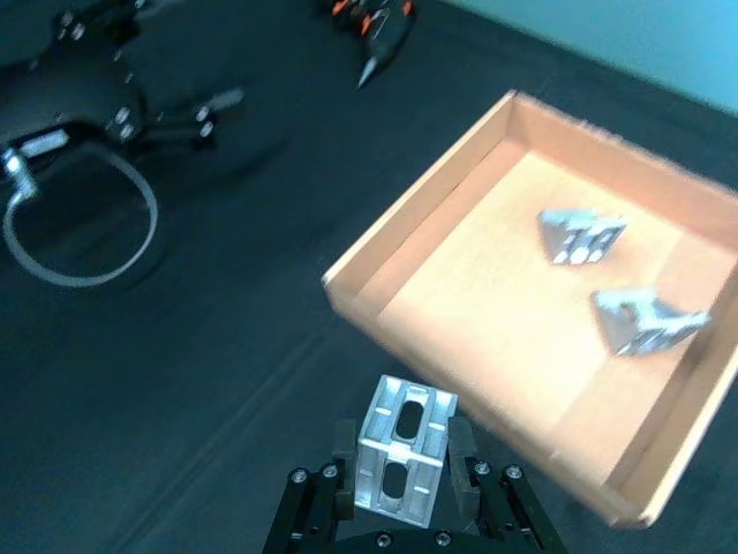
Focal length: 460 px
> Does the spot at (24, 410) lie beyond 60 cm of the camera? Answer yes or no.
No
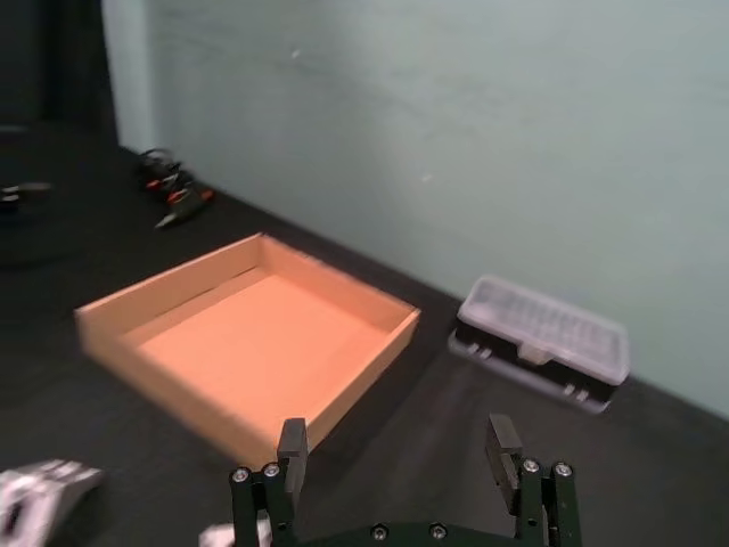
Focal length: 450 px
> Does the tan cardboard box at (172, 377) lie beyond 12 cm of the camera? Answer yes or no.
Yes
